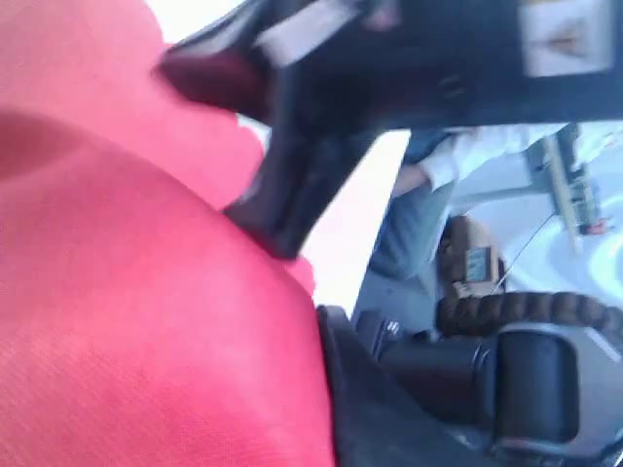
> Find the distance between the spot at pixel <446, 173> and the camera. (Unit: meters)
1.113 m.
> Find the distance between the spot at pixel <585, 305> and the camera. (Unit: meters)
0.578 m.
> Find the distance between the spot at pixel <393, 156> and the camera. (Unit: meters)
0.585 m.
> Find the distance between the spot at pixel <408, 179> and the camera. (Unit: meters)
1.110 m.
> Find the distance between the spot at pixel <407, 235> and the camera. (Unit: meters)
1.098 m.
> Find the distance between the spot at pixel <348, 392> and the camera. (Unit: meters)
0.078 m.
